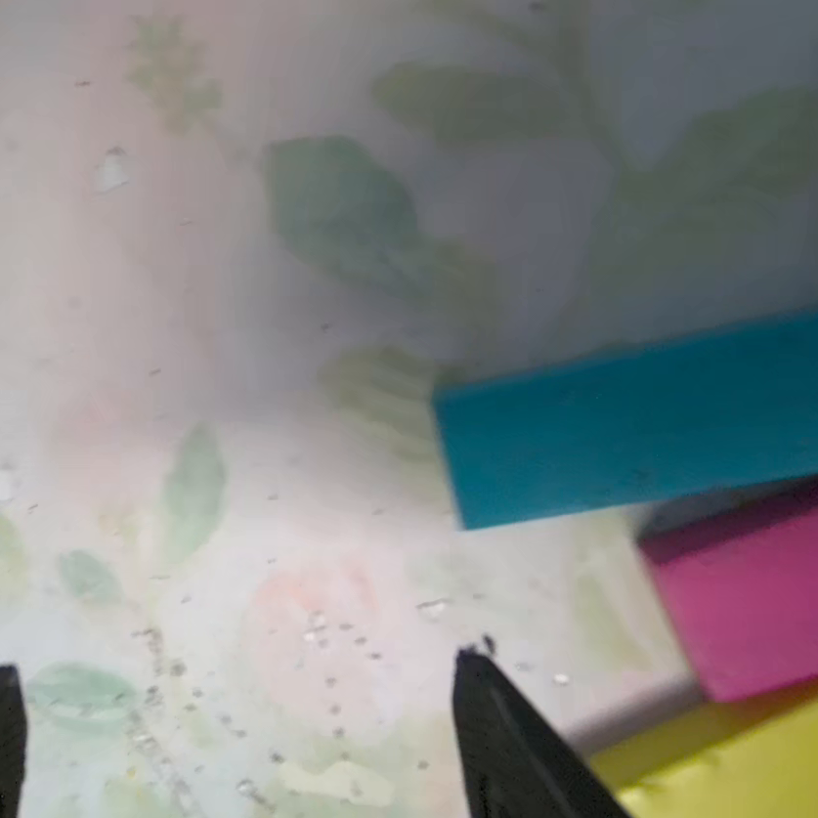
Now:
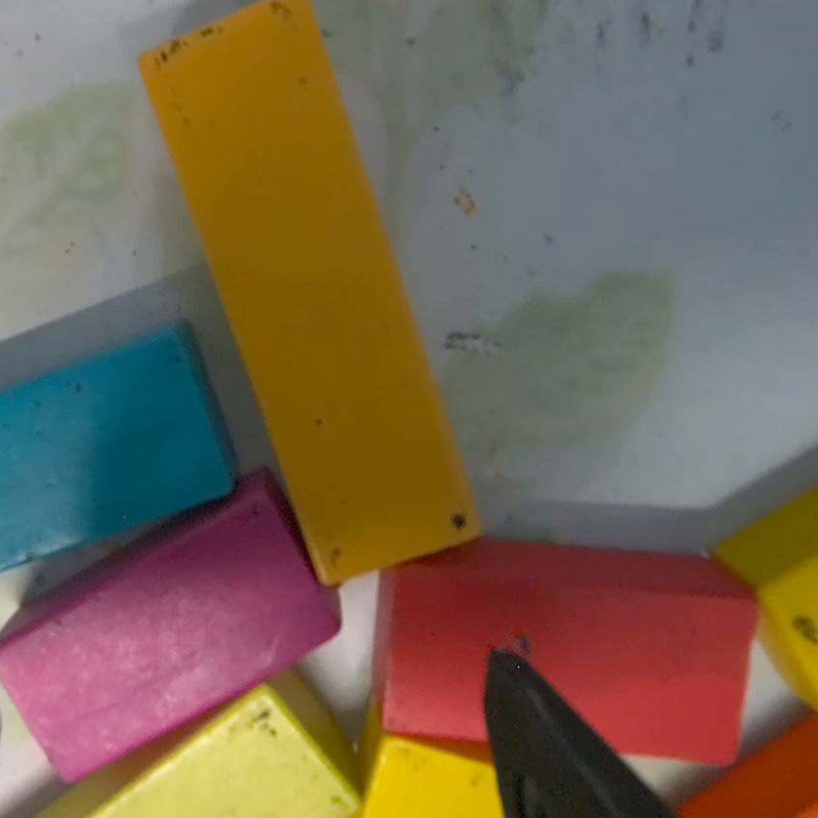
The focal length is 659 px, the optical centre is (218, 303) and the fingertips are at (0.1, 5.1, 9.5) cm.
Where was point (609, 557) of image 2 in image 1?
out of view
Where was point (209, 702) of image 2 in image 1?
out of view
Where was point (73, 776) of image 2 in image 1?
[723, 696]
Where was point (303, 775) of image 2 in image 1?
out of view
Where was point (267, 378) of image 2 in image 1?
out of view
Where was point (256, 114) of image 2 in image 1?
out of view
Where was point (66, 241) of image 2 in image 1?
[737, 221]
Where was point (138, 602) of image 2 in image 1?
out of view
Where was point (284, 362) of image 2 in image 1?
out of view
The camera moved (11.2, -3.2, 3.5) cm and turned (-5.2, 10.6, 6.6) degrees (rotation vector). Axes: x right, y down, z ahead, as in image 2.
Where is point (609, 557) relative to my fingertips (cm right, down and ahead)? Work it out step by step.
Match in image 1: out of view, so can't triangulate
Estimated depth ≈ 12.2 cm
Right of the camera ≈ 7.2 cm
Down from the camera ≈ 4.4 cm
From the fingertips = (right, down, depth) − fingertips = (7.2, 4.4, 12.2) − (0.1, 5.1, 9.5) = (7.1, -0.7, 2.7) cm
Between the fingers? no
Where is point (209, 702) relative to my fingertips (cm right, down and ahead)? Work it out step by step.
Match in image 1: out of view, so can't triangulate
Estimated depth ≈ 12.1 cm
Right of the camera ≈ -0.2 cm
Down from the camera ≈ 6.8 cm
From the fingertips = (right, down, depth) − fingertips = (-0.2, 6.8, 12.1) − (0.1, 5.1, 9.5) = (-0.3, 1.7, 2.6) cm
Between the fingers? no
